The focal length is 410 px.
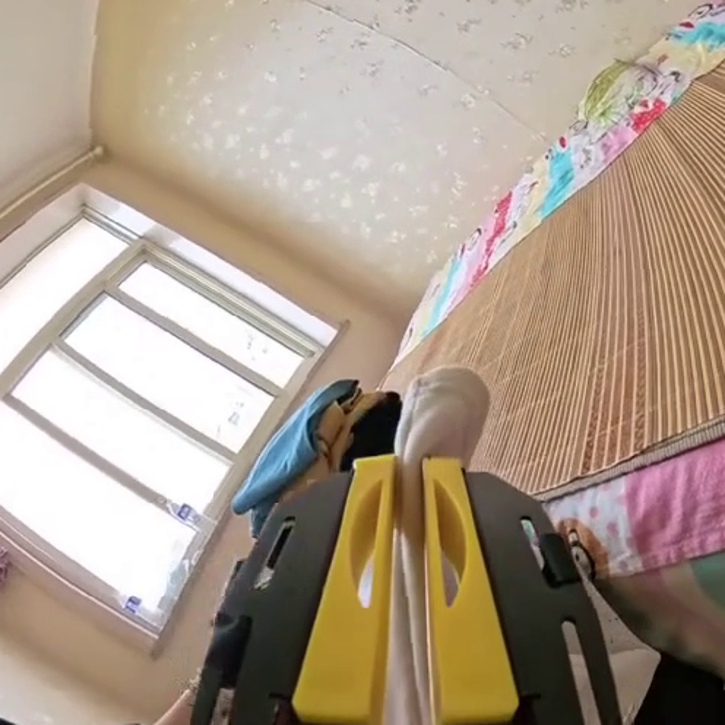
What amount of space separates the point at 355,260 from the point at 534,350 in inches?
75.96

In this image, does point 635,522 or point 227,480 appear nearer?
point 635,522

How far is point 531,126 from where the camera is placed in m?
1.493

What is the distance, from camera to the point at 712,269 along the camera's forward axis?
0.303 meters

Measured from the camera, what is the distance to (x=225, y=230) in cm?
249.5

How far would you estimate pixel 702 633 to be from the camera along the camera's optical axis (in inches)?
8.90

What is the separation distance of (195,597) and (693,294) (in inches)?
74.42

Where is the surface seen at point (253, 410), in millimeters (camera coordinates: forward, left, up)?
(2221, 601, -243)

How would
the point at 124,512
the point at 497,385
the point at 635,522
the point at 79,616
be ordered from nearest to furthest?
the point at 635,522 → the point at 497,385 → the point at 79,616 → the point at 124,512

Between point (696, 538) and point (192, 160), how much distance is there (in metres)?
2.825

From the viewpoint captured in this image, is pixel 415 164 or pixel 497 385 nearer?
pixel 497 385

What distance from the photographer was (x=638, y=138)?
0.731m

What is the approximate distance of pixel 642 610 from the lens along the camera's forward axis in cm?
25.0

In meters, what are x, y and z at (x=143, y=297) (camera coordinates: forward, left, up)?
(2.365, 1.321, 0.449)

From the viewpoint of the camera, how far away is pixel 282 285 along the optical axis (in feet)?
7.949

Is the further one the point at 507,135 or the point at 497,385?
the point at 507,135

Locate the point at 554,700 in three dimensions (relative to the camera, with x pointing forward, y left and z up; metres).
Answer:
(0.044, -0.030, -0.051)

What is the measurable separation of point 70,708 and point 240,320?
213.6 cm

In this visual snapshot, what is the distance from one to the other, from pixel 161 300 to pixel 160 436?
0.888 meters

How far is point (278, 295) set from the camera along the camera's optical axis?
239.6 cm

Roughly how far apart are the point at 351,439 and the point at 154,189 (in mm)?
2533

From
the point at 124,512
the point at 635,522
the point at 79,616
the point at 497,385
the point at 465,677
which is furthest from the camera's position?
the point at 124,512

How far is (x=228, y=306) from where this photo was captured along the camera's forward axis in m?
2.498
